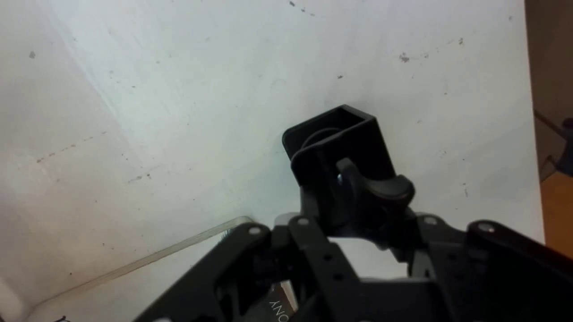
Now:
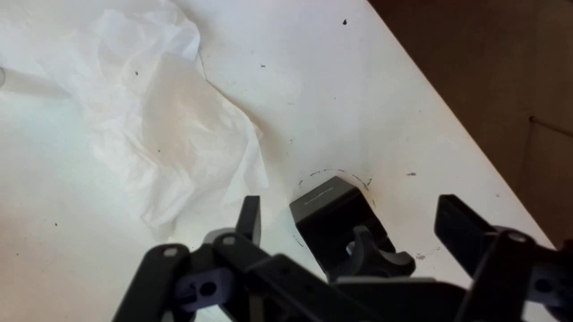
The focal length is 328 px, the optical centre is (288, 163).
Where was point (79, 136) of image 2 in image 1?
out of view
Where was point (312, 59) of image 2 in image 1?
out of view
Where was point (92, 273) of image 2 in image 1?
out of view
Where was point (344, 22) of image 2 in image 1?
out of view
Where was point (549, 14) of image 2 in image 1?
out of view
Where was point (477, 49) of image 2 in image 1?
out of view
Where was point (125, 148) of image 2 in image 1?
out of view
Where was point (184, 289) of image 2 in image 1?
on the gripper
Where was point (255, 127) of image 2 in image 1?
out of view
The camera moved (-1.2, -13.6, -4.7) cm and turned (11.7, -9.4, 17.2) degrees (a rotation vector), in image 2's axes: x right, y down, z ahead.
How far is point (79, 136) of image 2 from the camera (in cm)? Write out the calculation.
Same point in image 1: out of view, so can't triangulate
Depth by eye ~ 25.2 cm
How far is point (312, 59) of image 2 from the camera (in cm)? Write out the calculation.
Same point in image 1: out of view, so can't triangulate
Depth by eye ~ 25.7 cm
